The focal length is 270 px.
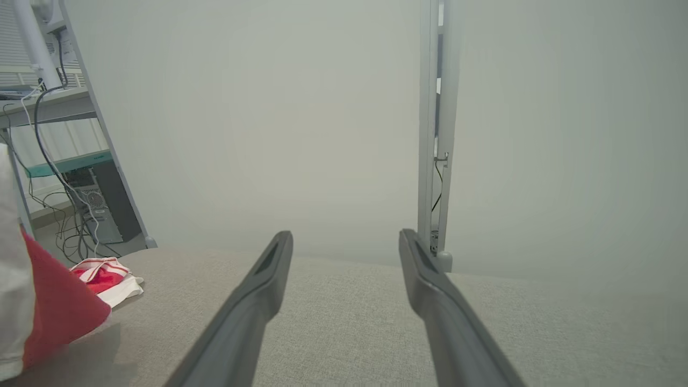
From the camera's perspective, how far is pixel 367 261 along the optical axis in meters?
0.737

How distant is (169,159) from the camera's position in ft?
2.645

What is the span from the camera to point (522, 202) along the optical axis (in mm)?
581

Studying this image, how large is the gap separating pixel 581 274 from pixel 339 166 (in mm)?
613

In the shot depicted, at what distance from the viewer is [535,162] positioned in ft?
1.792

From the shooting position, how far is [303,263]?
18.51 inches

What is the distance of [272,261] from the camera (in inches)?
3.47

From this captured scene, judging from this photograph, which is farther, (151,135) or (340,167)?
(151,135)

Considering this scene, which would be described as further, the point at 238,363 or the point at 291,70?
the point at 291,70

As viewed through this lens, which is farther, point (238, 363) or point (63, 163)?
point (63, 163)

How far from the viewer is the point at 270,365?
265 millimetres

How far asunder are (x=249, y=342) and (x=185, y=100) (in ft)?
2.711

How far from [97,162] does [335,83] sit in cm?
135.3

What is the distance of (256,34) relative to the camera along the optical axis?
619 mm

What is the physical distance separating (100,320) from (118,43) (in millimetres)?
766

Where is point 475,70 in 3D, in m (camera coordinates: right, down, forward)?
(0.268, -0.246, 0.529)

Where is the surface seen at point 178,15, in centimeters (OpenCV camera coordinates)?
(-41.1, -44.3, 64.9)

